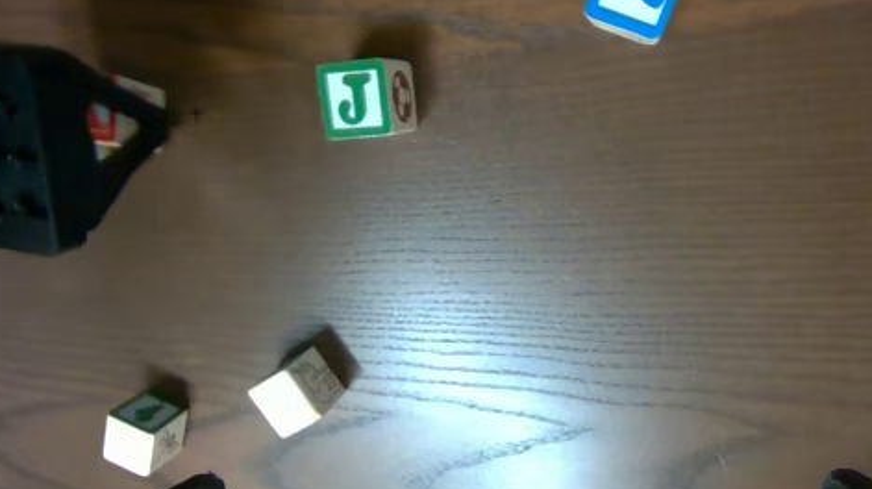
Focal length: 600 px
What's the block located at column 365, row 86's width in cm? Return JSON.
=> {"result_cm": 3.9}
